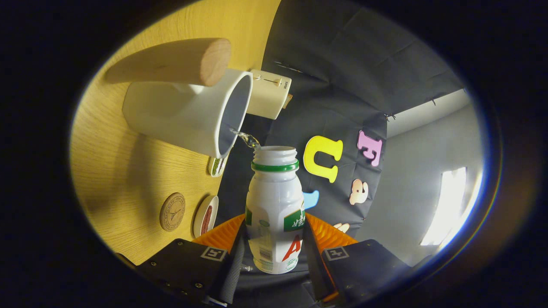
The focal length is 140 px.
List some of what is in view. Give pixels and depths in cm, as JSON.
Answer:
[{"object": "cup", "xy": [187, 117], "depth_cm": 8.0}, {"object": "coaster", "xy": [172, 211], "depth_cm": 21.3}, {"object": "bottle", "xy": [275, 210], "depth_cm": 9.8}]

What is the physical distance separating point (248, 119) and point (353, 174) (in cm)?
95.7

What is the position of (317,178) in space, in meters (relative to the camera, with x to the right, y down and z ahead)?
(0.304, 0.201, 0.951)

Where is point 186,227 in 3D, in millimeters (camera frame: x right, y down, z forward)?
(-258, 241, 301)

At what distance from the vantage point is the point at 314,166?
3.148 feet

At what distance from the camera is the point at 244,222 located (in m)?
0.120

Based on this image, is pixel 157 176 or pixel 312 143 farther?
pixel 312 143

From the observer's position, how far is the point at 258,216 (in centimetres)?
10.2

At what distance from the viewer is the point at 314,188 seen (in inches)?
36.91

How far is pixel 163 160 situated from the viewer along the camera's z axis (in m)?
0.181

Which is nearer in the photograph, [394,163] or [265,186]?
[265,186]

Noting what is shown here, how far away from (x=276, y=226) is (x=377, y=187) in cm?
146.7

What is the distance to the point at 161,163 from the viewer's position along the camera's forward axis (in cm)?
17.5

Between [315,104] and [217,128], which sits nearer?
[217,128]

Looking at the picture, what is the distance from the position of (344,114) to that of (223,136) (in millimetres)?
1180

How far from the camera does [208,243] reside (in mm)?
76

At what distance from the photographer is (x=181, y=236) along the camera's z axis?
0.261m

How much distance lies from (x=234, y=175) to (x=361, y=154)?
41.88 inches
